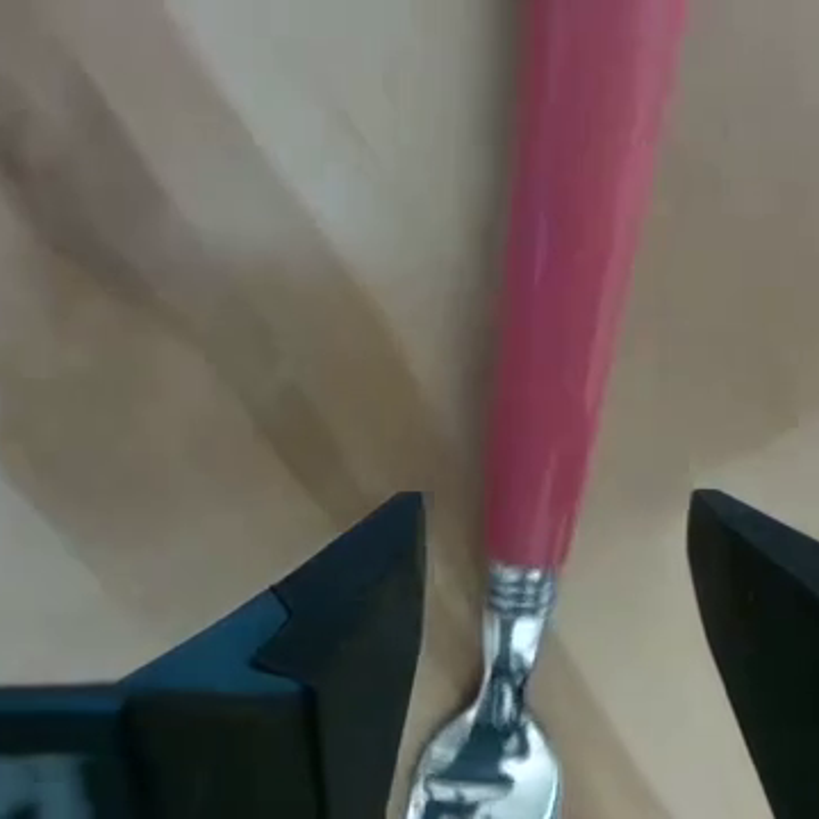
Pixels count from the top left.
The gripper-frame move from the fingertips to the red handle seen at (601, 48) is 0.2 cm right, 6.5 cm up and 0.5 cm forward.
